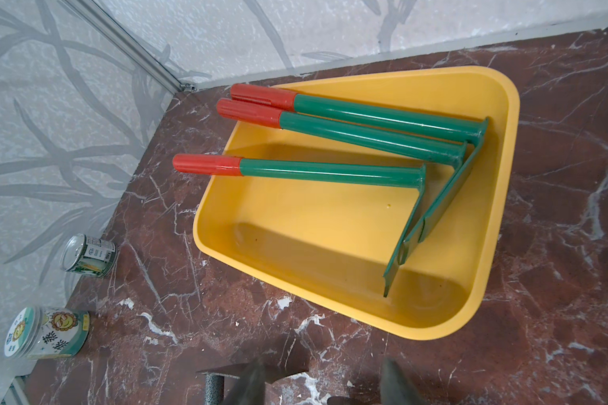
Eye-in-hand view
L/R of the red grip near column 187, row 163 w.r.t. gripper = Left
